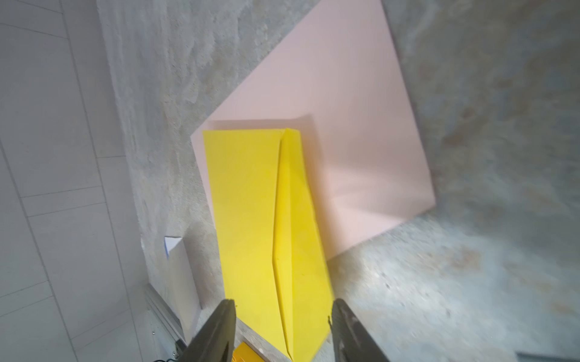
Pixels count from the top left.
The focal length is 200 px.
Figure out whether the pink envelope at x=346, y=125 lies left or right of the hand.
right
Along the approach direction, how far is the pink envelope at x=346, y=125 past the fingertips, in inches? Roughly is fine. Spell it out.
three inches
Looking at this wrist-camera photo, should the end effector go up or down to be pointed right at the pink envelope at x=346, y=125?
up
